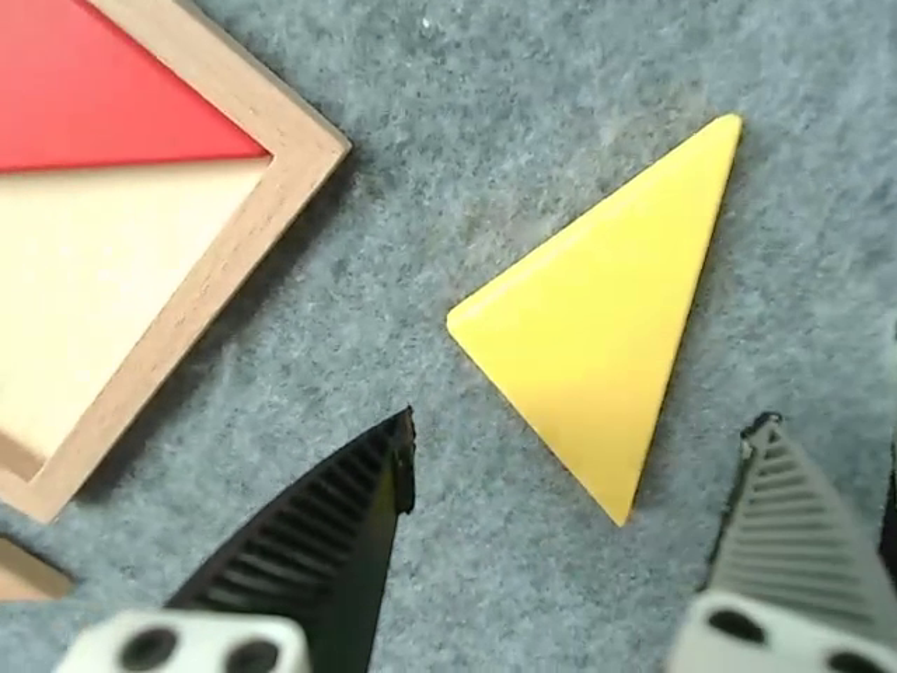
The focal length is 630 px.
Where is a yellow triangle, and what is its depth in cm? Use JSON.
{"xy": [575, 332], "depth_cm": 13.1}
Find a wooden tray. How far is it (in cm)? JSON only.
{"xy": [132, 230], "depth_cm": 13.1}
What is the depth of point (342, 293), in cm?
13.8
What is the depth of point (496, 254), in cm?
13.3
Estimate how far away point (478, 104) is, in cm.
12.2
